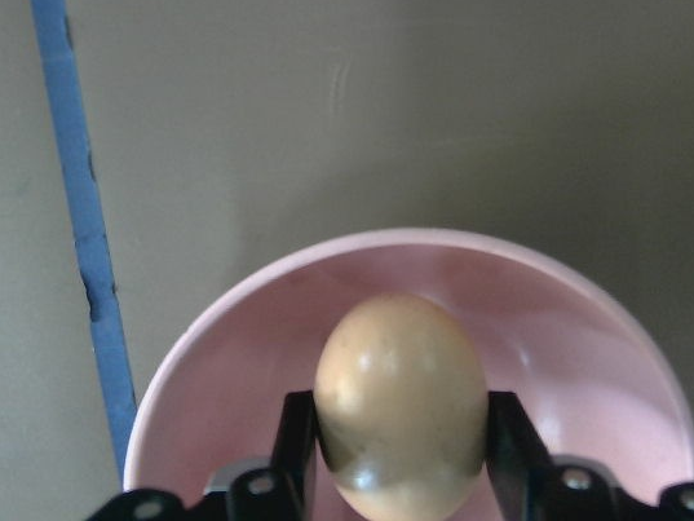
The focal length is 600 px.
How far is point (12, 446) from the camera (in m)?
0.20
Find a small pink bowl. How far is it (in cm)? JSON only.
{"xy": [599, 391], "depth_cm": 15.5}
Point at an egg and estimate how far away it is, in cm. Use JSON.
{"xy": [399, 391], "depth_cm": 13.6}
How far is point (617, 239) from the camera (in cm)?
18.4
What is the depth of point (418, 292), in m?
0.17
